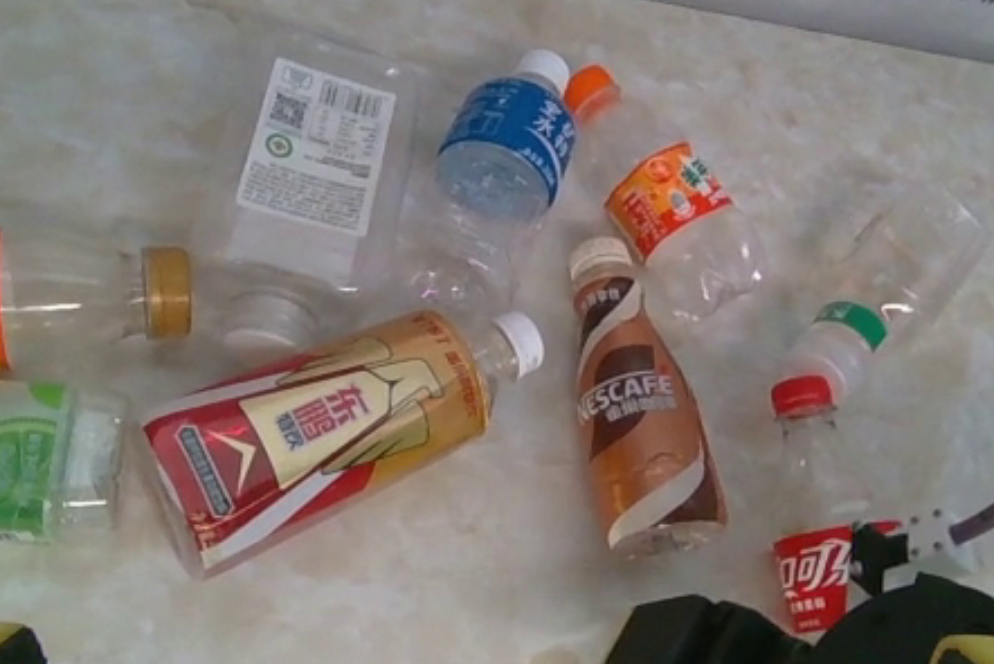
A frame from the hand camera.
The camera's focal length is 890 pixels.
How far is the brown bottle from me, looking through this camera? Answer in m. Answer: 0.40 m.
What is the maximum extent of the brown bottle? Answer in m. Answer: 0.16 m.
In the real world, how wide is the brown bottle? Answer in m. Answer: 0.05 m.
